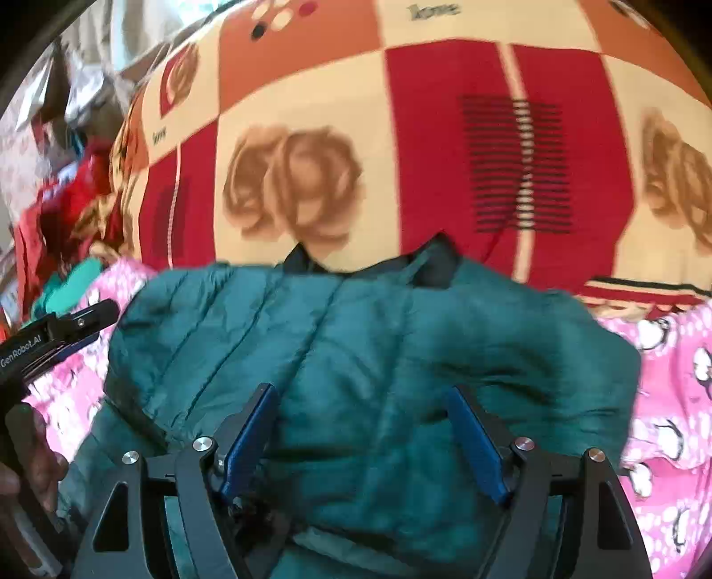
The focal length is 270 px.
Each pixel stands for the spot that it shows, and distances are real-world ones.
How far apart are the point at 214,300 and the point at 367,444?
0.518 ft

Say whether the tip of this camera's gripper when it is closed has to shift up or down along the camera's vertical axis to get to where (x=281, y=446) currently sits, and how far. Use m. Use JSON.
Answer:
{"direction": "down", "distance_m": 0.025}

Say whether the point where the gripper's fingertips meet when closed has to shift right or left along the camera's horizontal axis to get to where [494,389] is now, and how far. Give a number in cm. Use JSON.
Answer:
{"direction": "right", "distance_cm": 7.4}

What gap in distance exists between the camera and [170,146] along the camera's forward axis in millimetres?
355

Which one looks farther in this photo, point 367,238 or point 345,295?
point 367,238

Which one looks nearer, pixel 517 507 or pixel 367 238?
pixel 517 507

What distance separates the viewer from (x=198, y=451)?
0.220 feet

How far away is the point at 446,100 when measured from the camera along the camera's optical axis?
0.640 feet

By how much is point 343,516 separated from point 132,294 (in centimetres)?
51.5

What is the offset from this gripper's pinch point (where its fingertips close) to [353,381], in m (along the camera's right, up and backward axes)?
(-0.003, 0.004, -0.008)

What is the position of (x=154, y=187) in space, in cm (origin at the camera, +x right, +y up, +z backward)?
(-41.2, 25.9, -39.7)

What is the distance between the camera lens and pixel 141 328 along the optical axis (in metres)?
0.181

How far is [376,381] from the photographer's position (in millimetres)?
139

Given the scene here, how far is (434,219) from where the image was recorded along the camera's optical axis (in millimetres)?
240

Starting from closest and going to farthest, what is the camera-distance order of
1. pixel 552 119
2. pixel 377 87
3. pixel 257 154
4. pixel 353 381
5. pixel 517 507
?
pixel 517 507
pixel 353 381
pixel 552 119
pixel 377 87
pixel 257 154

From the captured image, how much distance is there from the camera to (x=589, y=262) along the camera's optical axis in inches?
7.55

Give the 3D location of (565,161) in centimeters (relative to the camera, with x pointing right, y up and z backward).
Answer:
(19.7, 14.7, -17.5)

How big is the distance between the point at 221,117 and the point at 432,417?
0.447m

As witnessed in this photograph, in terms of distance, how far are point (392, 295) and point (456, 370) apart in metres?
0.062

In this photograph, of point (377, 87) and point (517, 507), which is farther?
point (377, 87)

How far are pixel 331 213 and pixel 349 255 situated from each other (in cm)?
4.9

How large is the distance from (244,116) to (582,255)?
16.82 inches

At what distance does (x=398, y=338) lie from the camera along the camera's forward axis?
0.506ft

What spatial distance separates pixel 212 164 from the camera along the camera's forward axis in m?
0.320

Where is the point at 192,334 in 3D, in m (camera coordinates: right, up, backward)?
(-0.123, -0.014, -0.177)

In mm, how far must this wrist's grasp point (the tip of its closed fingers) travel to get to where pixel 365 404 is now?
8

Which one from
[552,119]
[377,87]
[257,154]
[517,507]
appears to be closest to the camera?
[517,507]
